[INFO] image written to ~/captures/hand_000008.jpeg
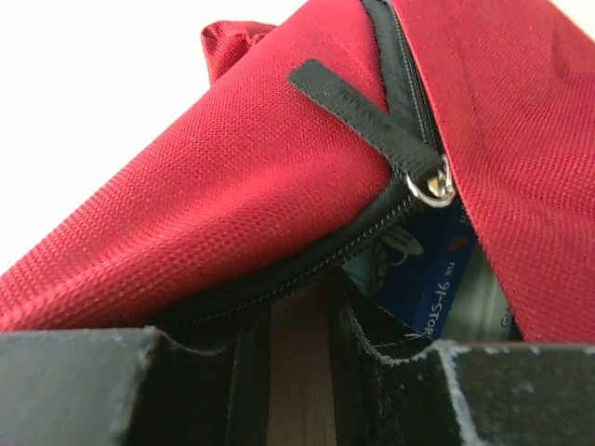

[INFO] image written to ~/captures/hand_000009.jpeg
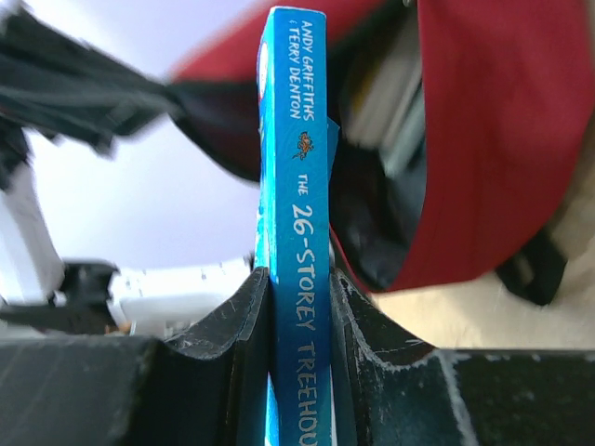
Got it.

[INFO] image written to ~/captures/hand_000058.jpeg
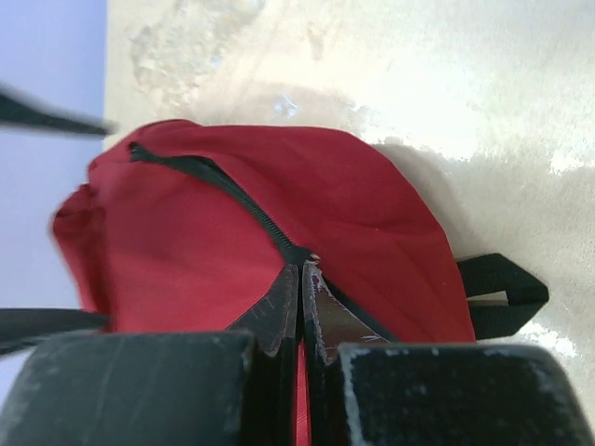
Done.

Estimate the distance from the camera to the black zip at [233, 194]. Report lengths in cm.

19.3 centimetres

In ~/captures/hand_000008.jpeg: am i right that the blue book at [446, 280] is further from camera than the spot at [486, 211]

yes

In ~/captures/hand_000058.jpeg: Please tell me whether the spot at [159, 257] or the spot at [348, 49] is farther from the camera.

the spot at [348, 49]

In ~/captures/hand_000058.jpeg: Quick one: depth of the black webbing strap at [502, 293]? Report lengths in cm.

23.9 centimetres

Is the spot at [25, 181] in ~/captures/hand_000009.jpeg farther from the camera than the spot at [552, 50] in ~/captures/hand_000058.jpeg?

yes

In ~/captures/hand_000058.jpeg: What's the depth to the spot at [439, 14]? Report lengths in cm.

25.1 centimetres

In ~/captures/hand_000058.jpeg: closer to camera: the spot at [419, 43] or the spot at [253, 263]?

the spot at [253, 263]

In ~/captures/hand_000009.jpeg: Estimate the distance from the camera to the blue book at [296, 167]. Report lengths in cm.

13.3 centimetres

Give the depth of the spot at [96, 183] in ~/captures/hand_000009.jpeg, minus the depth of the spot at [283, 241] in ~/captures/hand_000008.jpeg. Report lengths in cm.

61.4 centimetres

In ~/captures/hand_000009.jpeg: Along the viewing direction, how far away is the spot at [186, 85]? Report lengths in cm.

24.5 centimetres

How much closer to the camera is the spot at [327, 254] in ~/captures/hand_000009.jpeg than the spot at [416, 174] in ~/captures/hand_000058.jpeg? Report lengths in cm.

14.0 centimetres

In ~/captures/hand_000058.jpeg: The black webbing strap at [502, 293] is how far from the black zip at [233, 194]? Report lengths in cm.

18.4 centimetres

